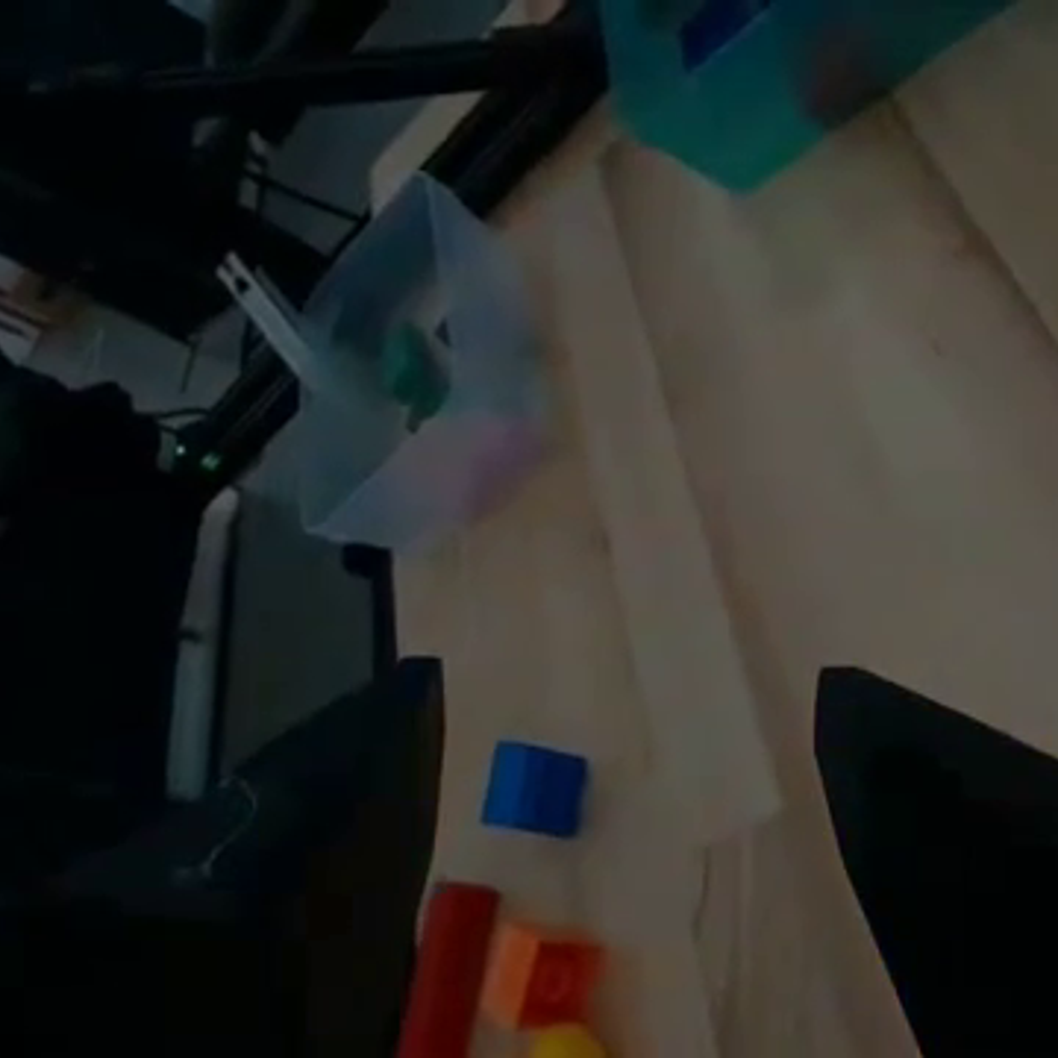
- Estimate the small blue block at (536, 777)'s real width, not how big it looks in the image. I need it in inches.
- 1.4 inches.
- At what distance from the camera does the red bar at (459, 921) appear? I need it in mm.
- 376 millimeters.
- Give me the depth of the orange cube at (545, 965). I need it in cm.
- 32.7 centimeters.
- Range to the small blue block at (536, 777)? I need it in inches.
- 14.1 inches.
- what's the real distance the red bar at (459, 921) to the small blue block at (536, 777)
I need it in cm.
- 7.1 centimeters.
